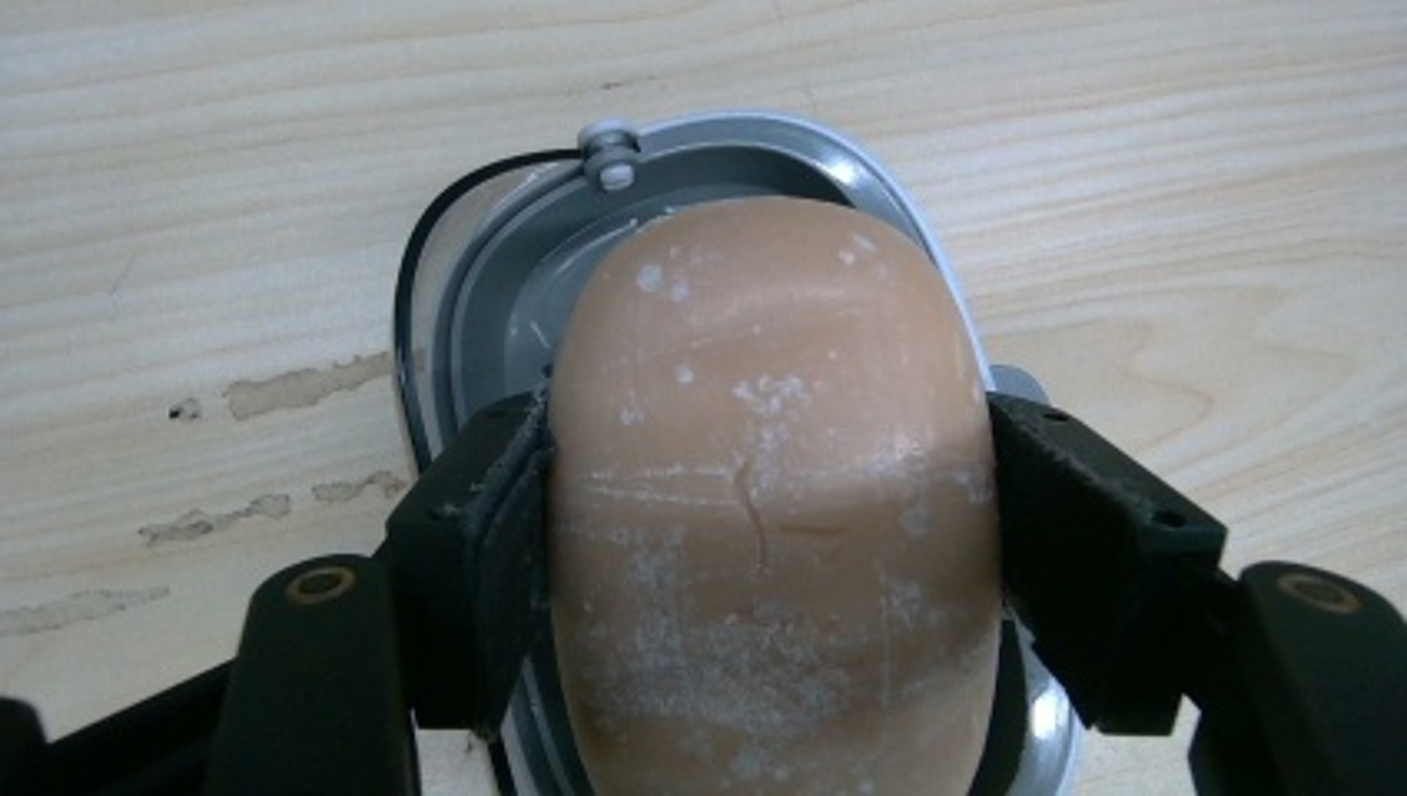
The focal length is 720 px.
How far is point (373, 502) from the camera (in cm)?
15.0
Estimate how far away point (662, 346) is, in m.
0.084
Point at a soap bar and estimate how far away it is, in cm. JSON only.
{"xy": [774, 555], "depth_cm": 7.8}
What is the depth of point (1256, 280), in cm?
18.0
